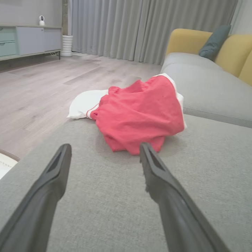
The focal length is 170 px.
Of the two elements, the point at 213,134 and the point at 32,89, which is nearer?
the point at 213,134

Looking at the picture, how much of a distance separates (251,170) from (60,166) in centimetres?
34.4

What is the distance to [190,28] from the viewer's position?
3.399 meters

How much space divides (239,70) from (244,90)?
0.838m

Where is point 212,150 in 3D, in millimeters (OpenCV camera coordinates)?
(166, 49, 349)

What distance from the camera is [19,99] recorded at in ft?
4.313

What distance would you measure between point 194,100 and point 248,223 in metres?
0.566

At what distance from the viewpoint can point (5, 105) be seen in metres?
1.193

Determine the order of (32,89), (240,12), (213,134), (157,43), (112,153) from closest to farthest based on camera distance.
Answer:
1. (112,153)
2. (213,134)
3. (32,89)
4. (240,12)
5. (157,43)

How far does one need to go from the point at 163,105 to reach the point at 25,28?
2.459m

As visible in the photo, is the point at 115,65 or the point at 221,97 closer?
the point at 221,97

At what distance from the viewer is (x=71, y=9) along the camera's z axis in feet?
11.348

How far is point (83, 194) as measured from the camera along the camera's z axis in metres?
0.229

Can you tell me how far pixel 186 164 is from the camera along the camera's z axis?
30.3 cm

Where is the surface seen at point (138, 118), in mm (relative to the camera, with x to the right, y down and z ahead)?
(20, -13, 301)

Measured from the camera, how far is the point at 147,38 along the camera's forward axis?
3.600m

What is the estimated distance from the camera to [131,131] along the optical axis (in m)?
0.295
